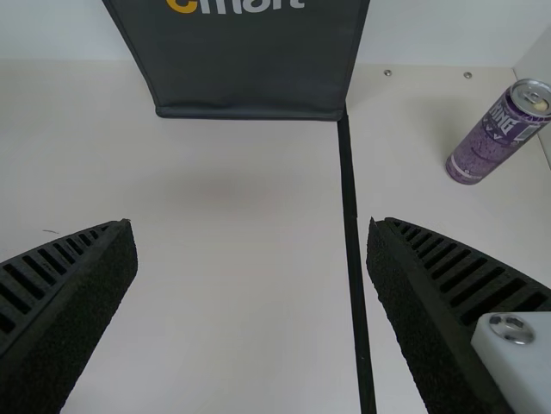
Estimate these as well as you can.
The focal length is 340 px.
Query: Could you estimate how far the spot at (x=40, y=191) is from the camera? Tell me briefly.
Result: The spot at (x=40, y=191) is at a depth of 48.1cm.
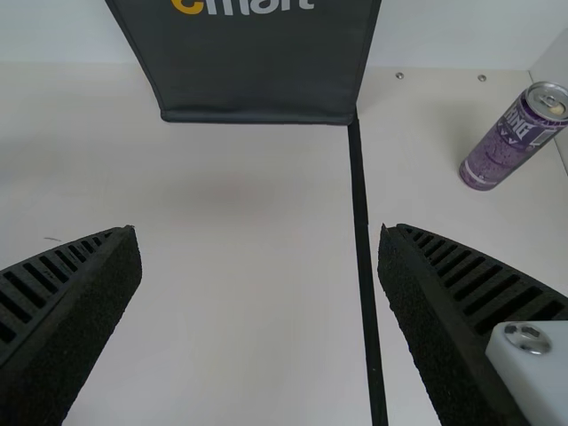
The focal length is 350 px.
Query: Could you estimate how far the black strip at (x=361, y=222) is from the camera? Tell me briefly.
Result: The black strip at (x=361, y=222) is at a depth of 47.1cm.
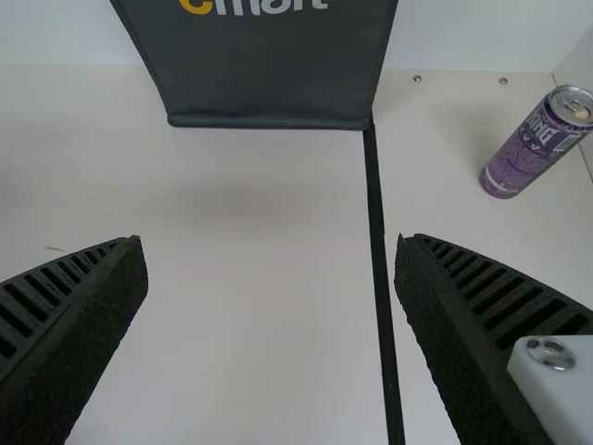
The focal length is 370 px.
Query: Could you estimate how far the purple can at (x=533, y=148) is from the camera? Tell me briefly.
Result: The purple can at (x=533, y=148) is at a depth of 39.9cm.
